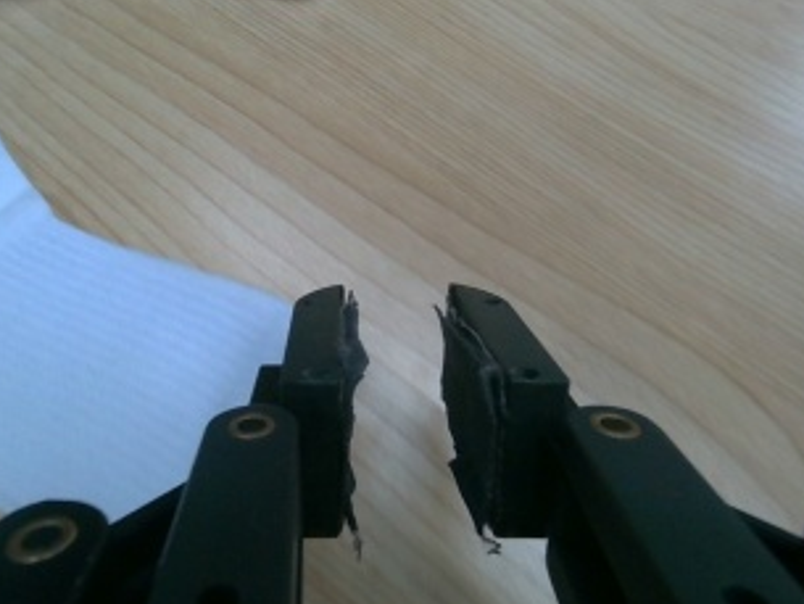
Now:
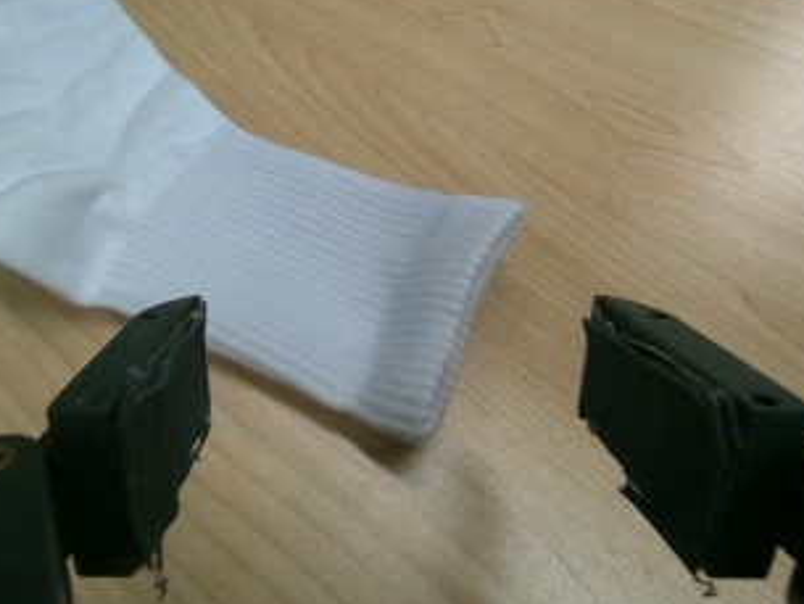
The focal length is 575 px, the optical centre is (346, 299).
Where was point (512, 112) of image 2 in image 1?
out of view
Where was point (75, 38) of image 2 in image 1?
out of view
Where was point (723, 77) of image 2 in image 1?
out of view
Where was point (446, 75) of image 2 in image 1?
out of view
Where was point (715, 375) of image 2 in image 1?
on the gripper
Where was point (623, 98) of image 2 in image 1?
out of view
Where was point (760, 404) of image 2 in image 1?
on the gripper
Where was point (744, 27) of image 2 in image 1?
out of view
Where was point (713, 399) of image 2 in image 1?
on the gripper
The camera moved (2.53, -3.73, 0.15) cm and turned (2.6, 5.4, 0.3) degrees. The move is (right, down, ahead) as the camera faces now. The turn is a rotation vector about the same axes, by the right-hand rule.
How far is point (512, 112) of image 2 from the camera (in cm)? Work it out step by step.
Match in image 1: out of view, so can't triangulate
Depth ≈ 20.7 cm
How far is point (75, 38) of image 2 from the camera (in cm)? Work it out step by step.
Match in image 1: out of view, so can't triangulate
Depth ≈ 21.5 cm
